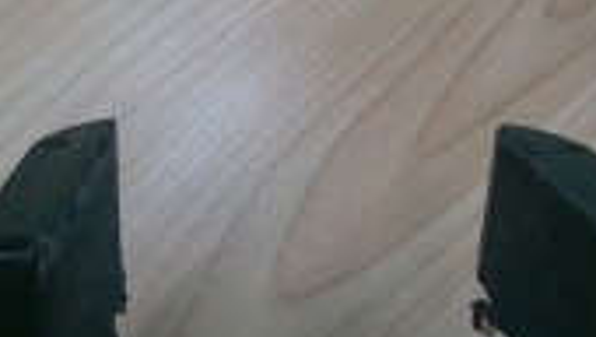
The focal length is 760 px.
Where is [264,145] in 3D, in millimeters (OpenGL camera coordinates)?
(-6, 4, -137)

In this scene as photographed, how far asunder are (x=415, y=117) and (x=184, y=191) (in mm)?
47

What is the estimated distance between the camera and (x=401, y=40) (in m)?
0.156

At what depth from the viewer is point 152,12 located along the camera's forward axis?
0.489 feet

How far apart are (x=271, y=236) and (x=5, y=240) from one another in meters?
0.063

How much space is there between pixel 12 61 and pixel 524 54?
0.101 m

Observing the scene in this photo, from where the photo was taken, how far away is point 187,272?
121 millimetres

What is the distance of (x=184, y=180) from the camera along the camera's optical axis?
13.0cm

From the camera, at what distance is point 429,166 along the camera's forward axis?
140 millimetres

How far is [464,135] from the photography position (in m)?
0.145

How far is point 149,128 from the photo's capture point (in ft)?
0.442

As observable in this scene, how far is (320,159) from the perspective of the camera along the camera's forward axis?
0.449 ft

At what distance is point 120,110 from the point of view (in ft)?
0.446

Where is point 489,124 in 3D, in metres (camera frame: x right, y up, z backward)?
(0.036, 0.008, -0.148)

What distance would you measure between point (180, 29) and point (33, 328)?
9.1cm

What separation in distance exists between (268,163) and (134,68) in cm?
3.2

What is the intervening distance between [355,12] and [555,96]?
0.043 m

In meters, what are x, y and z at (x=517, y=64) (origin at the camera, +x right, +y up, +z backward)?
(0.044, 0.021, -0.157)
